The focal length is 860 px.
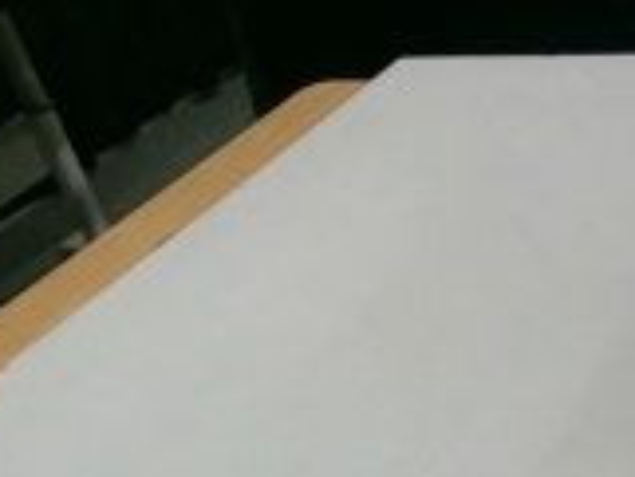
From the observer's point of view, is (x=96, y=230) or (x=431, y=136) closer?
(x=431, y=136)

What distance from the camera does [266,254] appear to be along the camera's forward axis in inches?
19.03

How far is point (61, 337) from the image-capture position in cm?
46.3

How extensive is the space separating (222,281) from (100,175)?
2000mm

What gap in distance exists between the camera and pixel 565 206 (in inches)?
17.43

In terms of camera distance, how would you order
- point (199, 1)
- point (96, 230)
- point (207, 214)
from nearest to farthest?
point (207, 214), point (96, 230), point (199, 1)

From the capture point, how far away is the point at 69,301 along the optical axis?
1.756 feet

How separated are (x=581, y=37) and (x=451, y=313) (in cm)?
82.7

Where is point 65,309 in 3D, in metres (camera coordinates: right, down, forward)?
(-0.158, 0.045, 0.526)

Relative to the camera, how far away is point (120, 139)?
2475 mm

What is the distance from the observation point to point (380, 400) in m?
0.353

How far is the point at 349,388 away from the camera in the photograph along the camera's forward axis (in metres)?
0.365

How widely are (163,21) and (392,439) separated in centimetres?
234.4

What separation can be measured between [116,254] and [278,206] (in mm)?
125

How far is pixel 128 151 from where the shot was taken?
2477mm

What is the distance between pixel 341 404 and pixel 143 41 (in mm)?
2272

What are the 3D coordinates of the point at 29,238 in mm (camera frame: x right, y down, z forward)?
(-751, 1, 2195)

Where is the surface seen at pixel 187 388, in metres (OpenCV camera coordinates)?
(-0.061, 0.070, 0.395)

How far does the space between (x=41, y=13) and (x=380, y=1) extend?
3.937ft

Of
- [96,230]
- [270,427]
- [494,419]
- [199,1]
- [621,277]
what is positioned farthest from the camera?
[199,1]

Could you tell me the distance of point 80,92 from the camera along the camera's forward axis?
2352 millimetres

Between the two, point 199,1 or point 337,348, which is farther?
point 199,1
